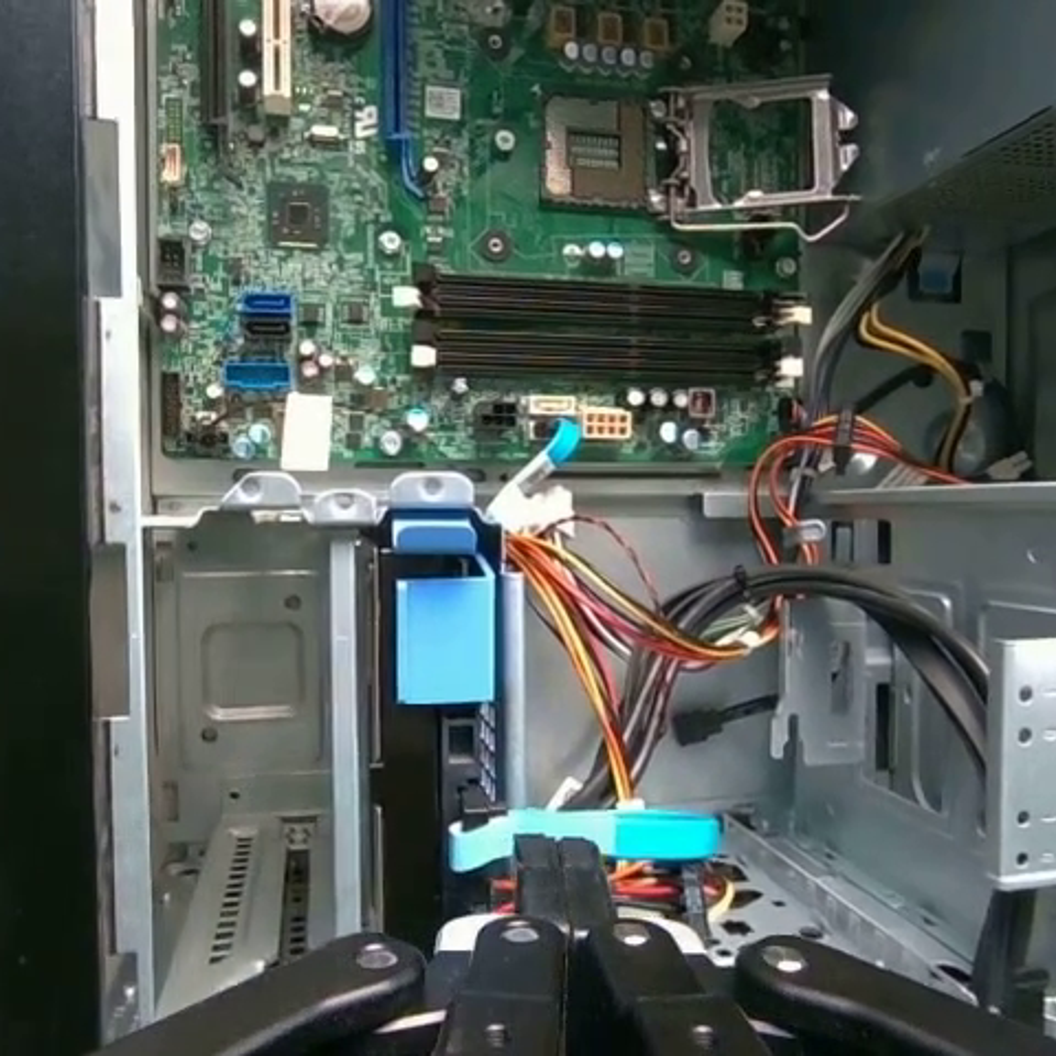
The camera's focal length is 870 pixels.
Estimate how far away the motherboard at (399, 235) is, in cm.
33.2
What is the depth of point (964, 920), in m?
0.267
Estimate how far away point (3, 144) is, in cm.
14.8
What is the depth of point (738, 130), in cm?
34.4
